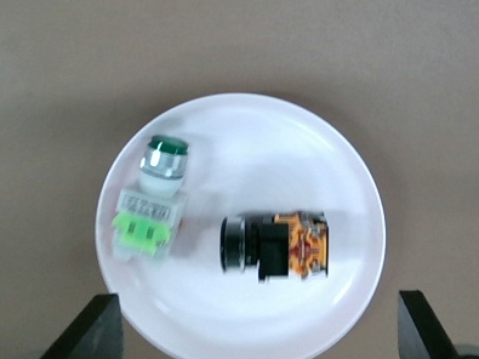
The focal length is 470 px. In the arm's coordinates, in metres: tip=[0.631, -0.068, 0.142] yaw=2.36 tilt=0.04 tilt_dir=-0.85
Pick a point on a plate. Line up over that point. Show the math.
Plate: pixel (264, 328)
Going straight down, the gripper lands at: (280, 193)
Gap right in the image ≈ -0.012 m
Gap up in the image ≈ -0.095 m
Image right, in the arm's axes = (cos(yaw), sin(yaw)) = (cos(2.36), sin(2.36)) = (-0.710, 0.704)
Image up, in the arm's axes = (-sin(yaw), cos(yaw)) = (-0.704, -0.710)
Move = gap right * image right + gap up * image up = -0.012 * (-0.710, 0.704) + (-0.095) * (-0.704, -0.710) = (0.075, 0.059) m
Target = tip + move = (0.631, -0.068) + (0.075, 0.059) = (0.706, -0.009) m
Length of the move = sqrt(0.075^2 + 0.059^2) = 0.095 m
Lined up already (within 0.02 m)? 0.095 >= 0.02, so no
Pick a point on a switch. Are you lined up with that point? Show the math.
Switch: pixel (277, 248)
Going straight down, the gripper lands at: (280, 193)
Gap right in the image ≈ -0.002 m
Gap up in the image ≈ -0.027 m
Image right, in the arm's axes = (cos(yaw), sin(yaw)) = (cos(2.36), sin(2.36)) = (-0.710, 0.704)
Image up, in the arm's axes = (-sin(yaw), cos(yaw)) = (-0.704, -0.710)
Move = gap right * image right + gap up * image up = -0.002 * (-0.710, 0.704) + (-0.027) * (-0.704, -0.710) = (0.020, 0.018) m
Target = tip + move = (0.631, -0.068) + (0.020, 0.018) = (0.651, -0.050) m
Length of the move = sqrt(0.020^2 + 0.018^2) = 0.027 m
Lined up (within 0.02 m)? 0.027 >= 0.02, so no
